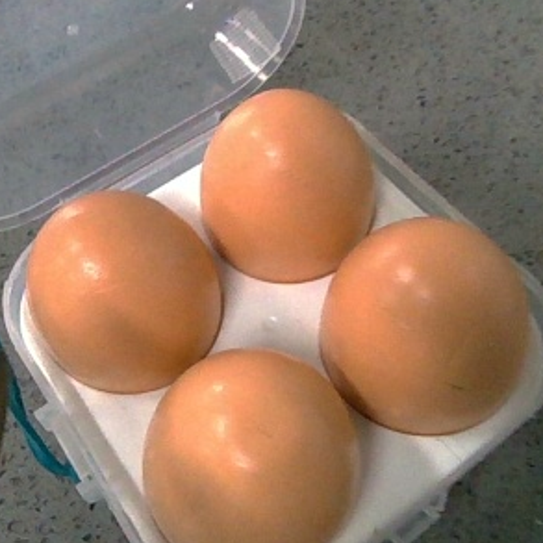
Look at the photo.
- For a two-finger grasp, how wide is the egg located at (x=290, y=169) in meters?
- ~0.040 m
